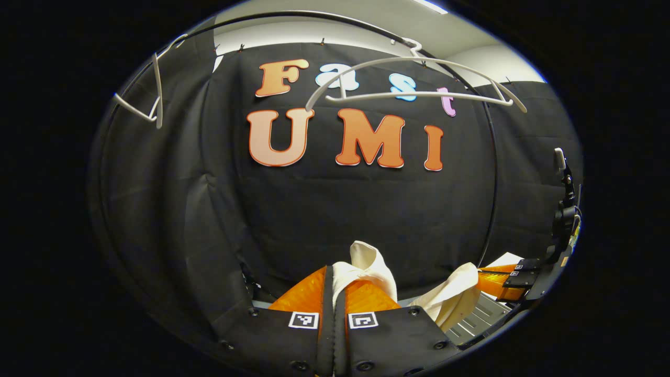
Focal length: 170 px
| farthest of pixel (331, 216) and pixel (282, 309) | pixel (331, 216) |
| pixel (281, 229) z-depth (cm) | 78.5 |
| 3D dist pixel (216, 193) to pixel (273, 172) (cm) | 33.0 |
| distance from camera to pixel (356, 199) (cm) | 78.5 |
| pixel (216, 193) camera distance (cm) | 69.0 |
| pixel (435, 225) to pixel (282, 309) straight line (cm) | 100.6 |
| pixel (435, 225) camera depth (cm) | 84.2 |
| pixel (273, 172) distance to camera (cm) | 72.4 |
